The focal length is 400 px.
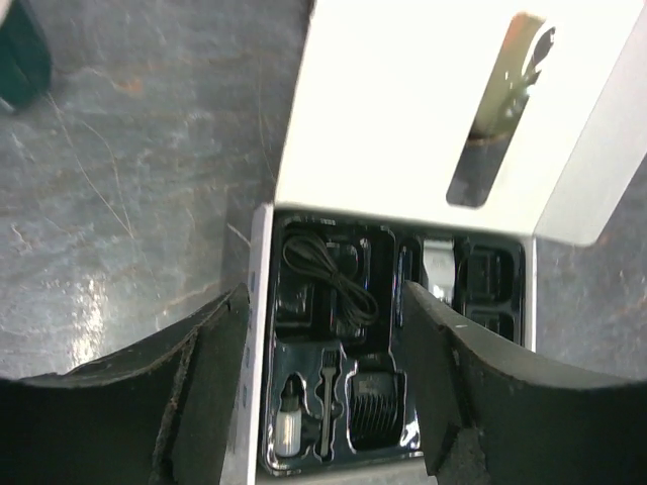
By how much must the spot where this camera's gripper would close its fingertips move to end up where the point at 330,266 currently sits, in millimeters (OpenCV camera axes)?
(2, 0, 188)

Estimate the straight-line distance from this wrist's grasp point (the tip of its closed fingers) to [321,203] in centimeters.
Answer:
16.1

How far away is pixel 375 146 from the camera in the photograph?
29.4cm

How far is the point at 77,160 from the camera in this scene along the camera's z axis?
11.68 inches

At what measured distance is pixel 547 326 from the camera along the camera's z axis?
47.2 cm

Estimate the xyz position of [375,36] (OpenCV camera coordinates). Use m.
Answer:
(0.031, -0.137, 0.259)

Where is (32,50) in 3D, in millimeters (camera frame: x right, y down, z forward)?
(-177, -116, 235)

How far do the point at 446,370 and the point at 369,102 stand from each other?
0.735ft

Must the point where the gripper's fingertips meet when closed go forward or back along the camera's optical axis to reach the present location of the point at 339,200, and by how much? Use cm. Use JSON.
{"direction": "forward", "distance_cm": 15.8}

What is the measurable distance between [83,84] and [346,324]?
281 mm

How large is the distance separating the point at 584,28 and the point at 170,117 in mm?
336

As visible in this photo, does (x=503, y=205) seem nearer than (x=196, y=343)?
No

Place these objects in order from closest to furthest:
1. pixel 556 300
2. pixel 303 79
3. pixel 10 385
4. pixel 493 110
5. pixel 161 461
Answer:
1. pixel 10 385
2. pixel 161 461
3. pixel 303 79
4. pixel 493 110
5. pixel 556 300

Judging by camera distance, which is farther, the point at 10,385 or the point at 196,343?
the point at 196,343

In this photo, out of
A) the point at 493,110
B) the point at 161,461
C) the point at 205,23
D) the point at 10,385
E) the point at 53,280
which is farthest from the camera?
the point at 205,23

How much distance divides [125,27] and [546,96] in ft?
1.14

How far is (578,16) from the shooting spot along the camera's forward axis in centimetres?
29.8

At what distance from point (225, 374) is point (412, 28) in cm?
25.0

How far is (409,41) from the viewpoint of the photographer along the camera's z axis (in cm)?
26.7

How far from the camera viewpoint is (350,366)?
31.8 cm

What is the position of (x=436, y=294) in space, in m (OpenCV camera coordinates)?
(0.096, 0.045, 0.356)

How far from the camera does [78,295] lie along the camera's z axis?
0.960 feet

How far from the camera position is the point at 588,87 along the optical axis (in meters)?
0.33

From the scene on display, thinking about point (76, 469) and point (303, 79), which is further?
point (303, 79)

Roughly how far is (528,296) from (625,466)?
0.38 meters

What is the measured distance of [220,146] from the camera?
338mm

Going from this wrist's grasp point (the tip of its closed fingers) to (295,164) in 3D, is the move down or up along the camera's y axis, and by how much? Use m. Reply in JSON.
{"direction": "up", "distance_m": 0.076}
